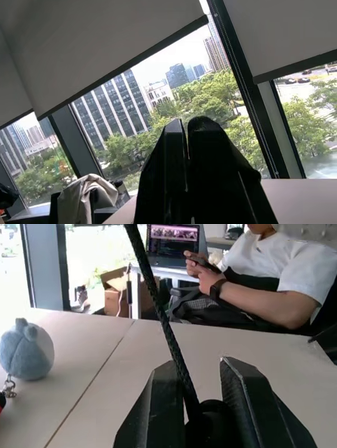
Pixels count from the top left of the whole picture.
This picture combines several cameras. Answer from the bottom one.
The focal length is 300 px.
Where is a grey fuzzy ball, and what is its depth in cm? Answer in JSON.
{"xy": [25, 349], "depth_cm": 36.2}
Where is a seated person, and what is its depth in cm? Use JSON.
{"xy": [266, 280], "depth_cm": 87.2}
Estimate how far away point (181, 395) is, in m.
0.073
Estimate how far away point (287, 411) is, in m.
0.068
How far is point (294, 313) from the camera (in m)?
0.803
